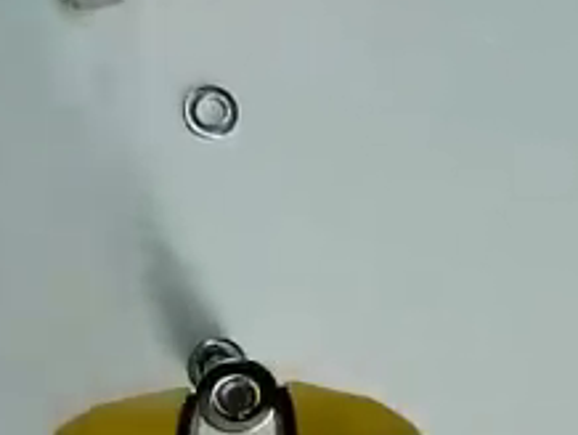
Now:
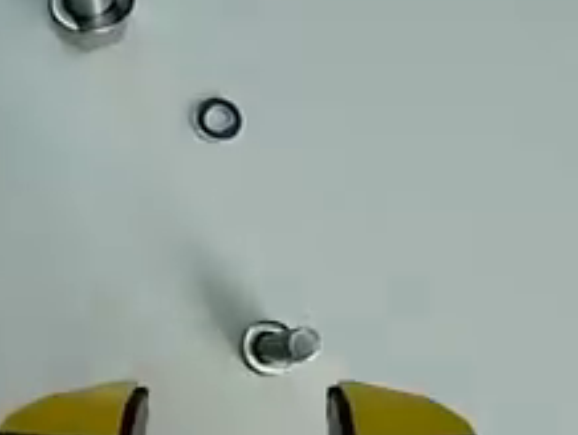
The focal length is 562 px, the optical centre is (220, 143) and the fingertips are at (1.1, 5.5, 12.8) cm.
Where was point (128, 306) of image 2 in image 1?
[80, 299]
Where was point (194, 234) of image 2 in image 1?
[163, 235]
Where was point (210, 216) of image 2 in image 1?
[185, 217]
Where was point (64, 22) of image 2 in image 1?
out of view
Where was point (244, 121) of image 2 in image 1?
[239, 116]
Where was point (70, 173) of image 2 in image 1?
[39, 146]
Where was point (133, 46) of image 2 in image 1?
[133, 11]
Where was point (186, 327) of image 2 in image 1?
[142, 333]
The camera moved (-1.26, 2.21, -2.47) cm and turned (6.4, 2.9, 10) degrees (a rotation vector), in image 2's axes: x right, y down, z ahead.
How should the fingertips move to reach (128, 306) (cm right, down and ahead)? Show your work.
In image 1: (80, 299)
Lens distortion: small
Corrected for the turn = (80, 299) rotated by (-6.4, -2.9, -10) degrees = (80, 398)
Shift in y = 398 − 306 = 92 px
Pixels from centre = 398 − 143 = 255 px
Depth = (focal length × move down − pixels from centre × move ahead) / shift = (562 × 2.21 − 255 × (-2.47)) / 92 = (1242.02 − (-629.85)) / 92 = 1871.87 / 92 = 20.3 cm
Right of the camera ≈ -3.4 cm
Down from the camera ≈ 6.1 cm
Offset = (right, down, depth) − fingertips = (-3.4, 6.1, 20.3) − (1.1, 5.5, 12.8) = (-4.5, 0.6, 7.5) cm
Would the fingertips close on that exact spot? no
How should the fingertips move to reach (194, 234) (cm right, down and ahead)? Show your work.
In image 1: (163, 235)
Lens distortion: small
Corrected for the turn = (163, 235) rotated by (-6.4, -2.9, -10) degrees = (155, 313)
Shift in y = 313 − 234 = 79 px
Pixels from centre = 313 − 143 = 170 px
Depth = (focal length × move down − pixels from centre × move ahead) / shift = (562 × 2.21 − 170 × (-2.47)) / 79 = (1242.02 − (-419.9)) / 79 = 1661.92 / 79 = 21.0 cm
Right of the camera = (x − centre x) × depth / focal length = (194 − 220) × 21.0 / 562 = -1.0 cm
Down from the camera = (y − centre y) × depth / focal length = (234 − 143) × 21.0 / 562 = 3.4 cm
Offset = (right, down, depth) − fingertips = (-1.0, 3.4, 21.0) − (1.1, 5.5, 12.8) = (-2.1, -2.1, 8.2) cm
Would the fingertips close on that exact spot? no
